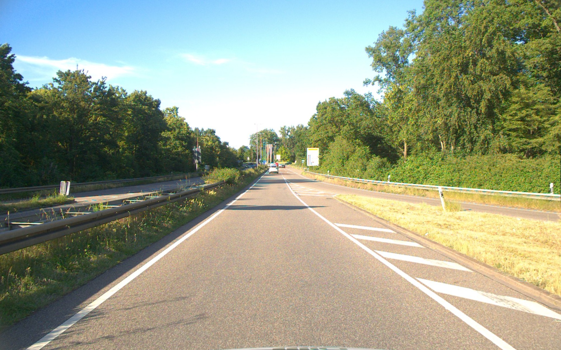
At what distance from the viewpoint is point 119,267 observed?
755 centimetres

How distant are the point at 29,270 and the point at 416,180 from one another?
1339 inches

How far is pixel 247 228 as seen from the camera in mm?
12660

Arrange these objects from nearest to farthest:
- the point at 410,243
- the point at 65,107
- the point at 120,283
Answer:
the point at 120,283
the point at 410,243
the point at 65,107

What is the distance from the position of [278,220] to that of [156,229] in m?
4.33

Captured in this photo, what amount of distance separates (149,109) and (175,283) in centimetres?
6925

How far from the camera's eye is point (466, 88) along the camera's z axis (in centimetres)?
3629

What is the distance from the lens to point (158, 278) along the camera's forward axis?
6.80 m

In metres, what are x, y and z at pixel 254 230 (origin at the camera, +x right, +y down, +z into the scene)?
(-0.79, 1.45, 12.27)

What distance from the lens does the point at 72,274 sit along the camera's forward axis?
22.4 feet

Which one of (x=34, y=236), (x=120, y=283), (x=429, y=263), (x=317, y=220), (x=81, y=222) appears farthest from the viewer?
(x=317, y=220)

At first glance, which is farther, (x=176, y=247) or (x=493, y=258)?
(x=176, y=247)

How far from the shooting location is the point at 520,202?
81.2 ft

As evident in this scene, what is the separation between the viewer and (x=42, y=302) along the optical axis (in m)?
5.55

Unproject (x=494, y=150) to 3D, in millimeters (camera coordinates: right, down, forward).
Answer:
(15972, -1611, 36011)

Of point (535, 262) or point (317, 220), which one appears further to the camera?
point (317, 220)

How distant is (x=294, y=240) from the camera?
1067 centimetres

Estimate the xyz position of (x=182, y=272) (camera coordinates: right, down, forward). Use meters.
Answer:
(-1.59, 1.48, 7.29)

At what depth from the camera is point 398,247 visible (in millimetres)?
9796

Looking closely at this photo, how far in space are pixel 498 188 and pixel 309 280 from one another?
25.7 metres

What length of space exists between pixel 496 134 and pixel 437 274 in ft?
111

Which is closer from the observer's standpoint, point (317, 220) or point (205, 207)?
point (317, 220)

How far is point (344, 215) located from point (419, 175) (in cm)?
2251
